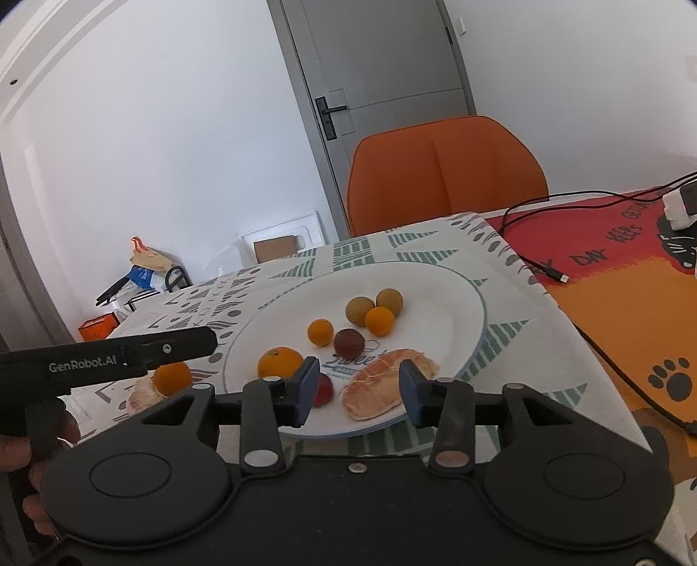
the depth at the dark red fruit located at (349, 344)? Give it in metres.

0.250 m or so.

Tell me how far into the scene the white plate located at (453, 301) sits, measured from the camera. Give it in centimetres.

It's 24.9 cm away.

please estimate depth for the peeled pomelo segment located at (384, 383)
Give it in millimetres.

Somewhere near 203 mm.

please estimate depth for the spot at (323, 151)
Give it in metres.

1.541 m or so.

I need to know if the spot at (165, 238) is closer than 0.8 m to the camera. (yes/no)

no

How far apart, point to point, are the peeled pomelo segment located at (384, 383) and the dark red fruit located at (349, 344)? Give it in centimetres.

Roughly 5.5 cm in a straight line.

